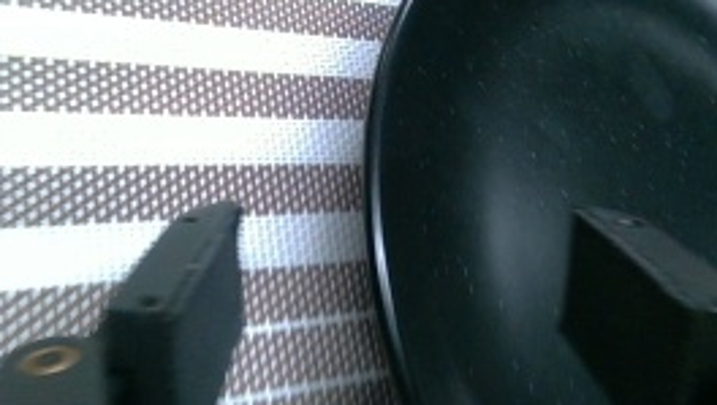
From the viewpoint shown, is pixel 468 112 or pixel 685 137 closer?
pixel 468 112

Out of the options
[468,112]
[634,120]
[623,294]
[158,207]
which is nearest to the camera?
[623,294]

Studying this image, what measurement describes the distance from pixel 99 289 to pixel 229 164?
36mm

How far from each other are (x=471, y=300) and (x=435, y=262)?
13mm

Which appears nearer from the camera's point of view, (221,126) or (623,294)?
(623,294)

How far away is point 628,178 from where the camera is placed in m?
0.173

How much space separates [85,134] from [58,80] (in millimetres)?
12

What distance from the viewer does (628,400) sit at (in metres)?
0.085

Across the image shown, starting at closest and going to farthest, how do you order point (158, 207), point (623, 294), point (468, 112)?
point (623, 294), point (158, 207), point (468, 112)

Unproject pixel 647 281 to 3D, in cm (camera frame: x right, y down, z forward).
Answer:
(4.0, 1.1, 8.1)

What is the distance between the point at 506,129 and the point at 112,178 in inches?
3.79

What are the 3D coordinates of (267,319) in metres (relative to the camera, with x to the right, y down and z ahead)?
(-0.018, 0.024, 0.118)

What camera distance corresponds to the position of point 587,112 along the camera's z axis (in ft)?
0.560

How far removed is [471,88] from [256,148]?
0.183ft

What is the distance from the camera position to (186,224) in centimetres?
9.0

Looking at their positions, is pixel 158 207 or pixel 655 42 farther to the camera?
pixel 655 42

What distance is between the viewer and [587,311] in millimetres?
96

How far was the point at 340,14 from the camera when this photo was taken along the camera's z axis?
14.9 cm

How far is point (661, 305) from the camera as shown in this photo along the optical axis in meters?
0.078

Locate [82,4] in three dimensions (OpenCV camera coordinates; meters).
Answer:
(-0.056, -0.040, 0.120)

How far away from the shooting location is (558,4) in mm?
170

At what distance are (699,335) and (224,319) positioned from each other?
63 mm

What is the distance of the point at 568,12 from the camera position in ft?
0.564
